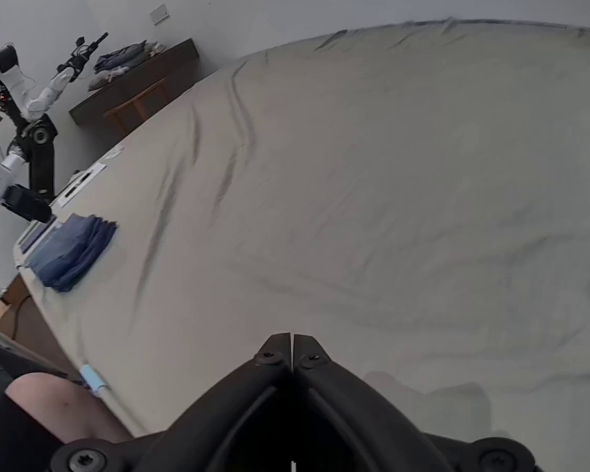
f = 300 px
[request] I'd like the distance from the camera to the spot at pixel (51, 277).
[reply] 44.9 centimetres
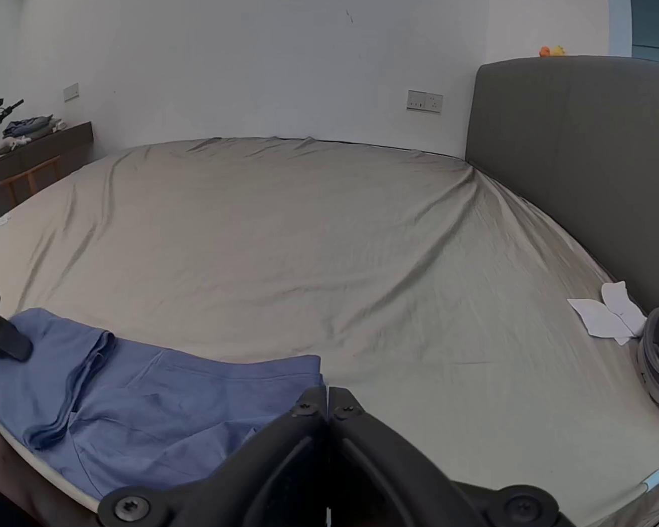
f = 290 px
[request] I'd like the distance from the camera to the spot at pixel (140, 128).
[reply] 132.0 centimetres
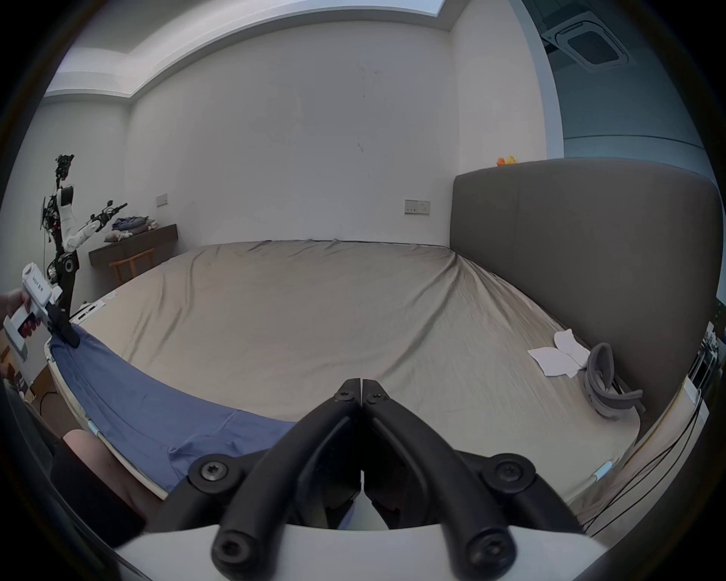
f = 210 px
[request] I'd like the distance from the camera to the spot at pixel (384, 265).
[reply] 95.4 centimetres
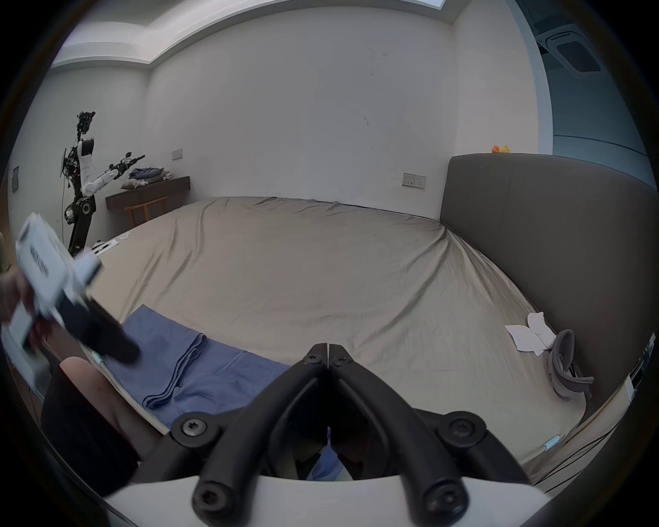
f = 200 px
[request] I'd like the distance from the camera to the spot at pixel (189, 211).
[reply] 109.4 centimetres
